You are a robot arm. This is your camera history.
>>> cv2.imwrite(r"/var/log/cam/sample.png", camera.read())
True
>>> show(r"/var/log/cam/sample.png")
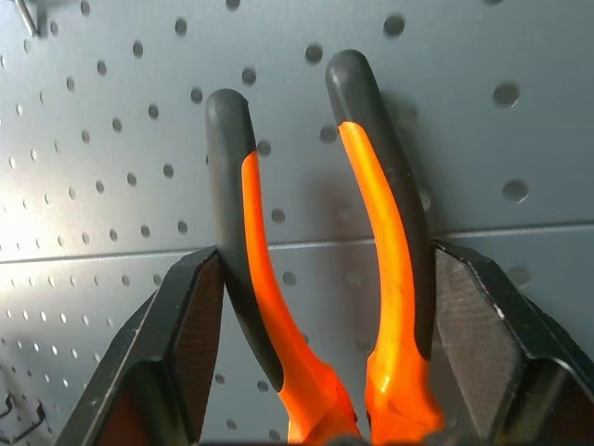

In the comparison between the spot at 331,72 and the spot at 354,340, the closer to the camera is the spot at 331,72.
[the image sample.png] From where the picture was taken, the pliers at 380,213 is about 85 millimeters away.
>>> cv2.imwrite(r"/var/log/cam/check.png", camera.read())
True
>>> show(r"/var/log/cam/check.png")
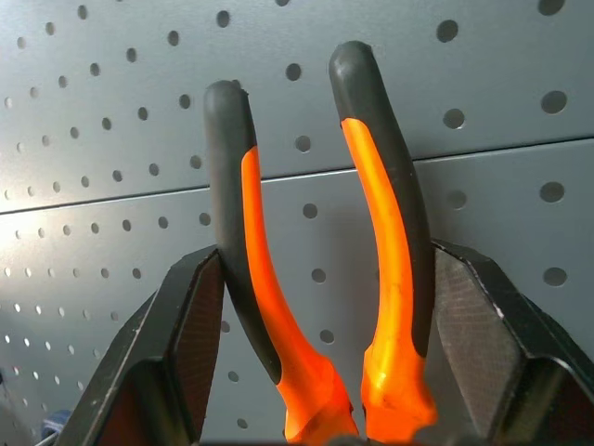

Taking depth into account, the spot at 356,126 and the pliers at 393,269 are 34 millimeters apart.
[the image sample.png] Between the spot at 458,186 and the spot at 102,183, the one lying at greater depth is the spot at 102,183.
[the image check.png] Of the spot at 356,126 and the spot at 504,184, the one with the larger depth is the spot at 504,184.
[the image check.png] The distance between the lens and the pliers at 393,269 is 84 millimeters.
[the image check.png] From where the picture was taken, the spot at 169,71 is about 155 millimeters away.
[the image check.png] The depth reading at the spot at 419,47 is 115 millimeters.
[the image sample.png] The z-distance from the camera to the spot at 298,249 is 137 millimeters.
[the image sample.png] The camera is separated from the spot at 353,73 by 87 millimeters.
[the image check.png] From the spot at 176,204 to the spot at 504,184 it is 131 millimeters.
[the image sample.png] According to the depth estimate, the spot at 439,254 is 86 millimeters from the camera.
